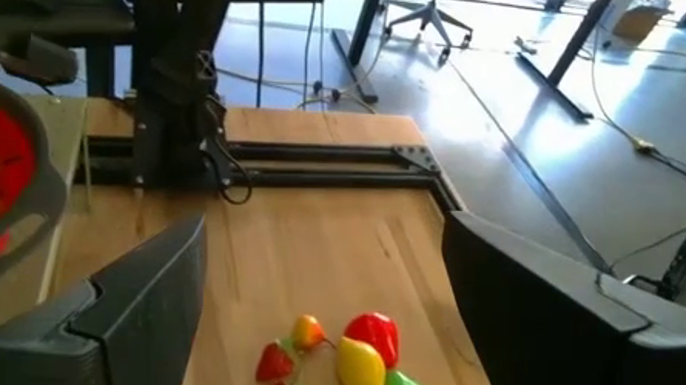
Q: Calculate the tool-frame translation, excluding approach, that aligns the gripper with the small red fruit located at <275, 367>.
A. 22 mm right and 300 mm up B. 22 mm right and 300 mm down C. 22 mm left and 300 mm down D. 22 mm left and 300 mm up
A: C. 22 mm left and 300 mm down
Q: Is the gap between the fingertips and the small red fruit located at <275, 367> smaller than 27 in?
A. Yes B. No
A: A. Yes
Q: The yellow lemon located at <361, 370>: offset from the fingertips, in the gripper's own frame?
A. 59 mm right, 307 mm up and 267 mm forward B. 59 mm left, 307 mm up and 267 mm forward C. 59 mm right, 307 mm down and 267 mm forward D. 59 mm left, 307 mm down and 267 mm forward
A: C. 59 mm right, 307 mm down and 267 mm forward
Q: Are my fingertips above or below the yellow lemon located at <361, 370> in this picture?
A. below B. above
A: B. above
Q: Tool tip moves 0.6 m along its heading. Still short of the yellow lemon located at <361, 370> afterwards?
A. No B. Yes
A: A. No
